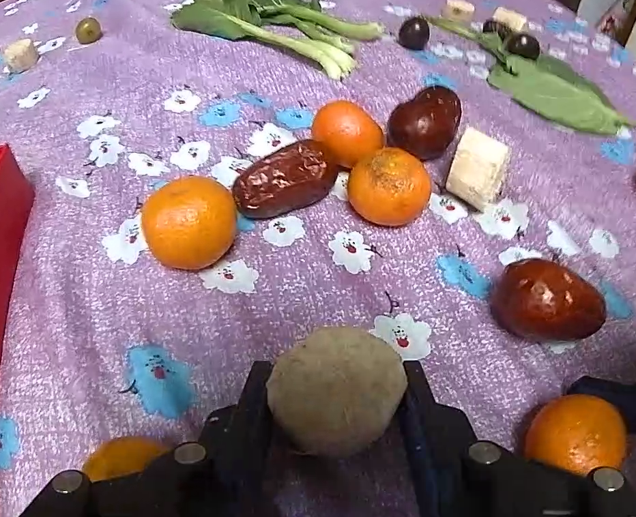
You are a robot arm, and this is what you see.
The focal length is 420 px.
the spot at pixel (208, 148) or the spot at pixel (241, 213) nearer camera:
spot at pixel (241, 213)
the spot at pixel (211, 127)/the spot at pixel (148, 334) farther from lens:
spot at pixel (211, 127)
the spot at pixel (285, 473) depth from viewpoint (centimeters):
11.2
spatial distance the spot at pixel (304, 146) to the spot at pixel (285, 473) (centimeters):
12.1
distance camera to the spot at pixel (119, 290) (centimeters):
14.7
